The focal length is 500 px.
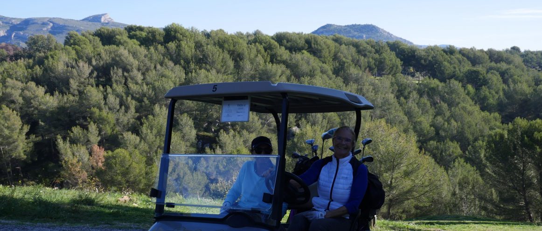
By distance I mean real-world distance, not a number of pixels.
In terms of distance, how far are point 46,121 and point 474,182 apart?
160 feet

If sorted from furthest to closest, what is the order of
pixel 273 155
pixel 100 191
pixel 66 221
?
pixel 100 191
pixel 66 221
pixel 273 155

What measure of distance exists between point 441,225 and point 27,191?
11.7 meters

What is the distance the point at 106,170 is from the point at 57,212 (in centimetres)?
4304

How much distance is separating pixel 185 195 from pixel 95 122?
59146 millimetres

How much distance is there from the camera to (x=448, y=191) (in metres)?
49.5

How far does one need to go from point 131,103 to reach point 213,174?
60.9 meters

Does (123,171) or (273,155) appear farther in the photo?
(123,171)

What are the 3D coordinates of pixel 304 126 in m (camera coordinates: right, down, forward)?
(2.99, 0.98, 45.16)

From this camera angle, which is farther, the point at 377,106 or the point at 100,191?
the point at 377,106

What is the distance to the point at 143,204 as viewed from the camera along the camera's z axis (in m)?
11.9

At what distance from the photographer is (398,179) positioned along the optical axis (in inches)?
1592

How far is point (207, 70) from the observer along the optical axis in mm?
76938

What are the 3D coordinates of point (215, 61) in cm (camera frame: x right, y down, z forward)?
(-883, -853, 7962)

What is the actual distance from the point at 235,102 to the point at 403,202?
40433mm

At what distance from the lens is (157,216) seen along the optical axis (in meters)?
3.87

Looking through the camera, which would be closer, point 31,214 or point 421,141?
point 31,214

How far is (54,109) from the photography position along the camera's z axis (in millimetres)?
58719

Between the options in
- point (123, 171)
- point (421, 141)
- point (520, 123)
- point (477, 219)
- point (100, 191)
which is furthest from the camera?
point (421, 141)

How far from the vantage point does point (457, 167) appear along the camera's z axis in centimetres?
5881

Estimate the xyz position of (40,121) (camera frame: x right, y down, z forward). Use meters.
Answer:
(-26.56, 0.73, 58.03)

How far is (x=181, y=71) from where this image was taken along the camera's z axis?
73.5 m

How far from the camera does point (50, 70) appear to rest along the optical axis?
67.0m
